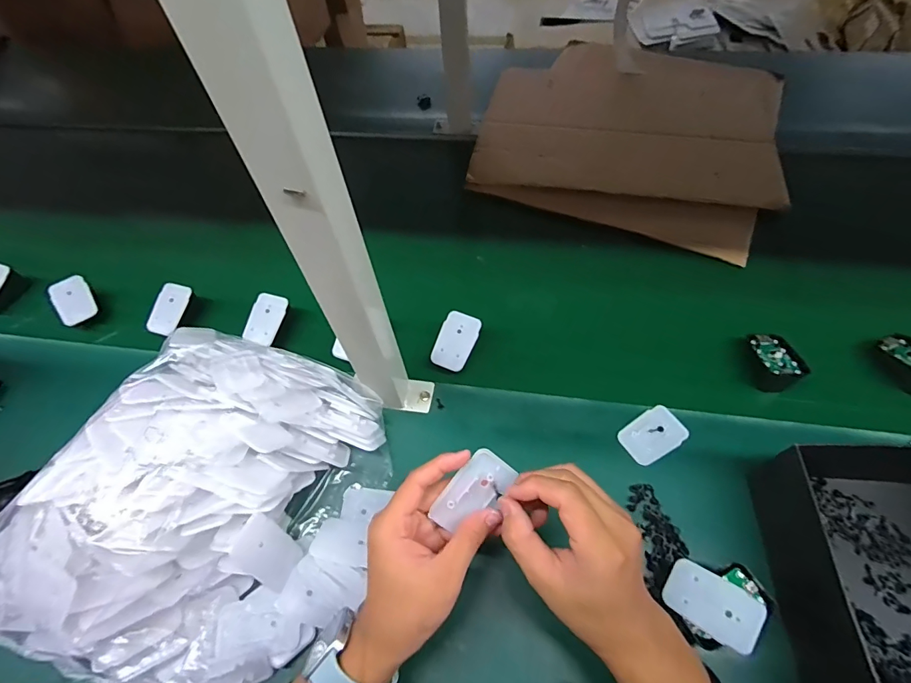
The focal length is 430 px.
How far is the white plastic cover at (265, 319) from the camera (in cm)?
55.3
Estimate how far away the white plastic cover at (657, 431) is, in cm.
46.2
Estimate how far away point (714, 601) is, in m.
0.356
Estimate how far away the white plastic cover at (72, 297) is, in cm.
59.1
